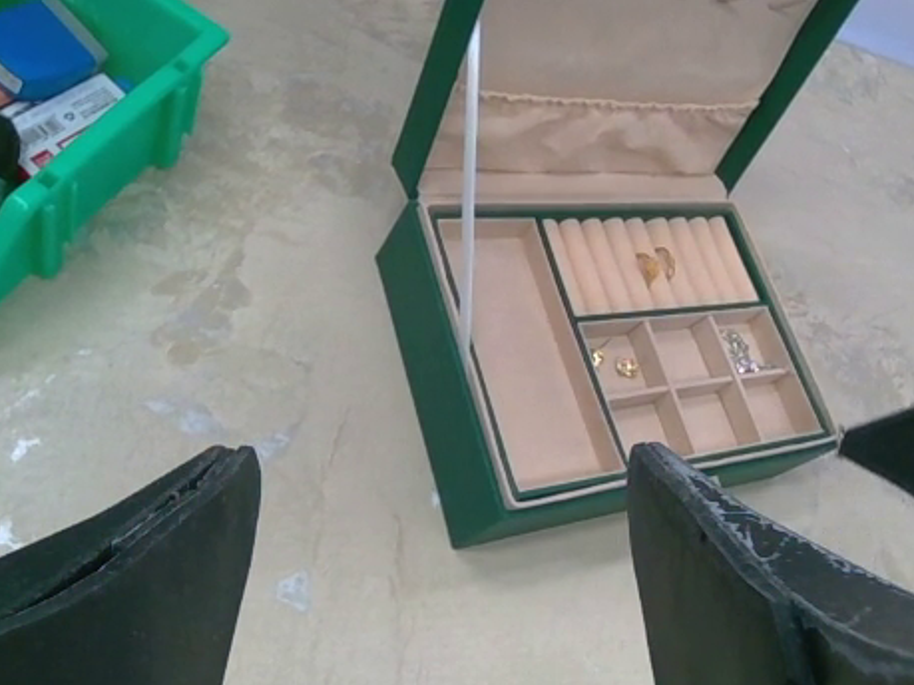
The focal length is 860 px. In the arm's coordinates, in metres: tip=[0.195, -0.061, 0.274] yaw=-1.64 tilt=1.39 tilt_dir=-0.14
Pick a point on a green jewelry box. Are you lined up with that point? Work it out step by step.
Green jewelry box: at (650, 0)
Where the gripper would land if lowered vertically: (213, 682)
Offset right in the picture ≈ 0.138 m
Offset up in the picture ≈ 0.302 m
Picture right, in the arm's axes = (cos(yaw), sin(yaw)) = (cos(-1.64), sin(-1.64)) = (-0.069, -0.998)
Picture up, in the arm's axes = (-sin(yaw), cos(yaw)) = (0.998, -0.069)
Move = offset right * picture right + offset up * picture up = 0.138 * (-0.069, -0.998) + 0.302 * (0.998, -0.069) = (0.292, -0.159) m
Goal = tip + move = (0.195, -0.061) + (0.292, -0.159) = (0.487, -0.220) m
Length of the move = sqrt(0.292^2 + (-0.159)^2) = 0.332 m
Lined up (within 0.02 m)? 0.332 >= 0.02, so no
